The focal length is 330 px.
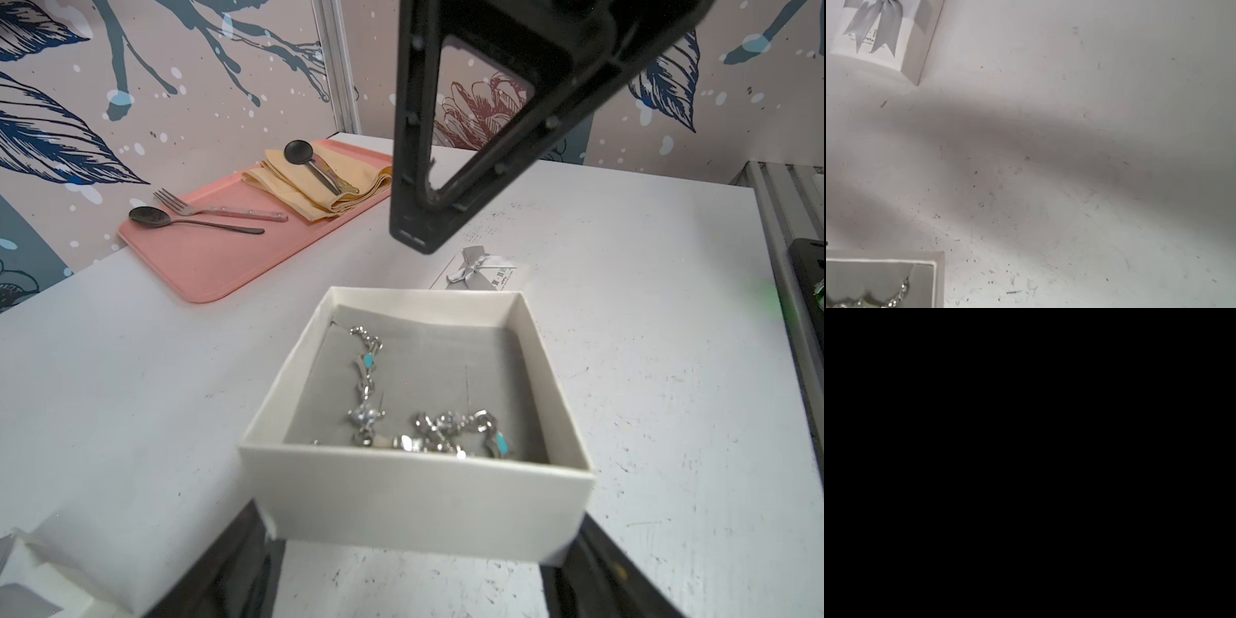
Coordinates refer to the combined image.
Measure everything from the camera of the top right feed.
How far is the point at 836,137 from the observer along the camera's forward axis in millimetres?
278

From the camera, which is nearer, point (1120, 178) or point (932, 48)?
point (1120, 178)

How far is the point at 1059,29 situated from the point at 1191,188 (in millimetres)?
140

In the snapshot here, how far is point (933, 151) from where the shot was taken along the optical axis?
269 millimetres

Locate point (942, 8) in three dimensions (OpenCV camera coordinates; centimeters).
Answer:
(-7.8, -11.7, 29.3)

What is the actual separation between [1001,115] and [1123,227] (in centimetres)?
11.7

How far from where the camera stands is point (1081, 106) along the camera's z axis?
267mm

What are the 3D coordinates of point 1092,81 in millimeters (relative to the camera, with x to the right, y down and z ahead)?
(40, -47, 271)

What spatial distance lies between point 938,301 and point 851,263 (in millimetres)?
36

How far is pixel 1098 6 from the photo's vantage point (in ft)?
0.923

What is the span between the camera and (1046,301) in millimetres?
242

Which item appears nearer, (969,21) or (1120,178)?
(1120,178)

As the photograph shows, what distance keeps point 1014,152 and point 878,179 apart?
120mm

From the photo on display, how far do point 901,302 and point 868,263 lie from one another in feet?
0.063

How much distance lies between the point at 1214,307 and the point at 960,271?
16.6 cm

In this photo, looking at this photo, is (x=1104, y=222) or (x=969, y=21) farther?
(x=969, y=21)

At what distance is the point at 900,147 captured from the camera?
0.272m

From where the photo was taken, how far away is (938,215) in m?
0.258

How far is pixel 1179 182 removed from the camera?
0.832ft

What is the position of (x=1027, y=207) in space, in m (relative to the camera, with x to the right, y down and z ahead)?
(-0.004, 0.038, 0.256)

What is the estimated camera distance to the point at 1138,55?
272mm
